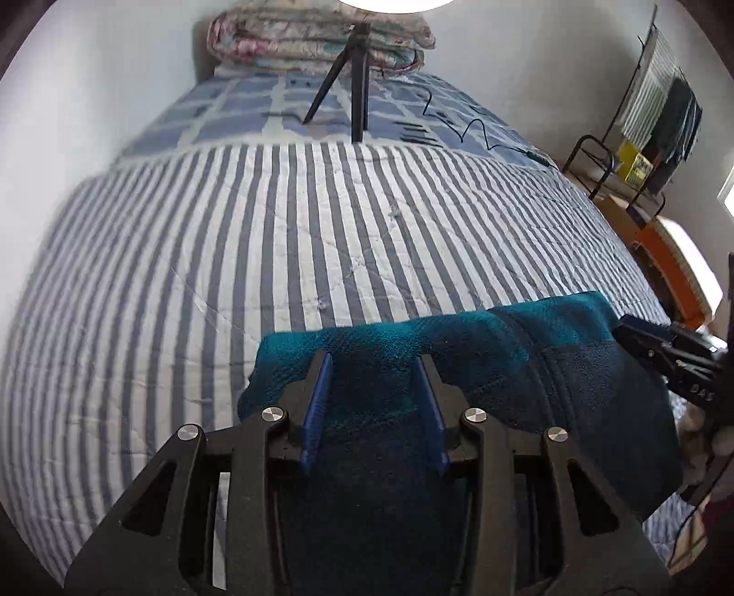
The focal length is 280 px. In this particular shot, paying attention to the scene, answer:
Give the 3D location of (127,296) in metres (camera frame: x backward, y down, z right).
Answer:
(-0.176, 0.000, -0.204)

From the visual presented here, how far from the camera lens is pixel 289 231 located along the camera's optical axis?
24.5 cm

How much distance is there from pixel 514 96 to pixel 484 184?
1684 millimetres

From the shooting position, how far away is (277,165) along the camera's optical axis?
12.08 inches

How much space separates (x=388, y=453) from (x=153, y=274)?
0.228 meters

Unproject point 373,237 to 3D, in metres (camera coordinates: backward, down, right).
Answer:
(-0.258, -0.056, 0.006)

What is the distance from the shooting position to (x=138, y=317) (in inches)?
6.65

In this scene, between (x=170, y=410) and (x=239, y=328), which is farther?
(x=239, y=328)

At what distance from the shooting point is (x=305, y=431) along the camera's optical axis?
73mm

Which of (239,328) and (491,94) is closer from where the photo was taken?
(239,328)

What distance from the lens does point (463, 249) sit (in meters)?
0.269

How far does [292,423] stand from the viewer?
7.5 cm

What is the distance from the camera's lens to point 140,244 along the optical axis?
0.205m

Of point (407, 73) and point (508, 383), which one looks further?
point (407, 73)

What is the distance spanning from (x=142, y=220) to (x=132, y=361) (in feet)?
0.532

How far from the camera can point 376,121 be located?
47.6 centimetres

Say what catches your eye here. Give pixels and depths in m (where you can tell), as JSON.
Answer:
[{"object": "large dark teal fleece garment", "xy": [458, 358], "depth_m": 0.147}, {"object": "striped bed", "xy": [274, 239], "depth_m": 0.237}, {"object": "metal rack", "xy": [611, 158]}]

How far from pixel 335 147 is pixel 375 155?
0.191 ft
